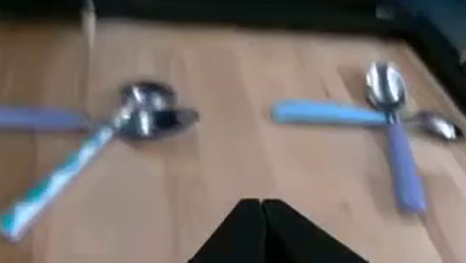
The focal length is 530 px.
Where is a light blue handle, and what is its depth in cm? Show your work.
Position in the image: (292, 112)
Endpoints: (271, 111), (384, 114)
Span in pixels = √((384 − 271)² + (114 − 111)²) = 113 px
True span ≈ 9.1 cm
Distance = focal length × true span ÷ span in pixels = 530 × 9.1 ÷ 113 = 42.7 cm
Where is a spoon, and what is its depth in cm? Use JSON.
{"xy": [386, 83], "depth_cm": 43.2}
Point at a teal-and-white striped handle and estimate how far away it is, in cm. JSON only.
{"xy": [20, 217], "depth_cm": 28.1}
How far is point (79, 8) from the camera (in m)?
0.460
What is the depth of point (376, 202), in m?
0.338
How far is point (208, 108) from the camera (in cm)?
39.1
